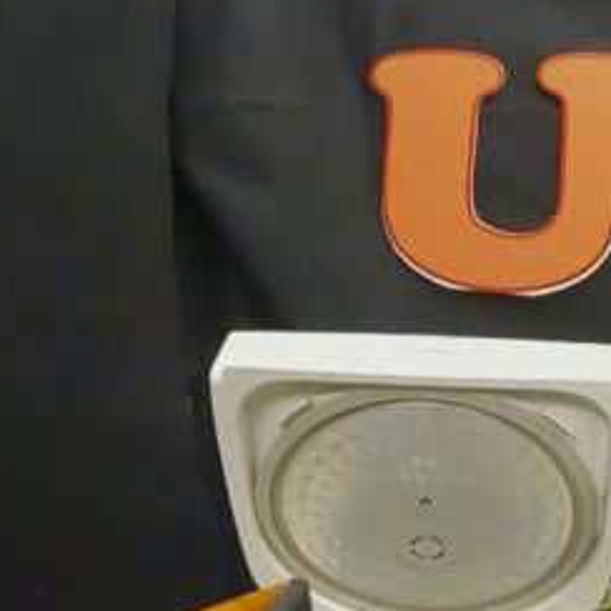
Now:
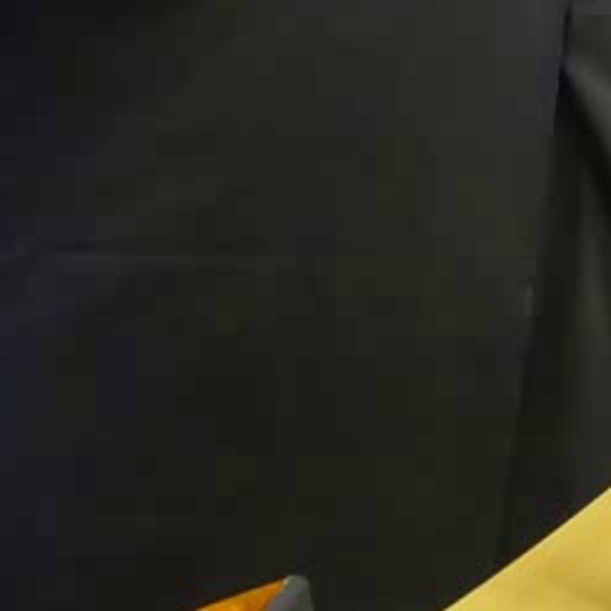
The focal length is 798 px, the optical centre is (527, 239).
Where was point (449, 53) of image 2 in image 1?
[45, 168]
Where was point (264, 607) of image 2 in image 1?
on the gripper
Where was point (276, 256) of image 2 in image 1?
out of view
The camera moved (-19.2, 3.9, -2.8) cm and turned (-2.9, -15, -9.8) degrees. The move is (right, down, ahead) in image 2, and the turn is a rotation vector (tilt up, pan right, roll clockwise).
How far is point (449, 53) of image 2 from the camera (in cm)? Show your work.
Match in image 1: (45, 168)
Lens distortion: too large to triangulate
Estimated depth ≈ 85.4 cm
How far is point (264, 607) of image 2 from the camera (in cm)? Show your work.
Match in image 1: it moves with the camera, so can't triangulate
Estimated depth ≈ 12.6 cm
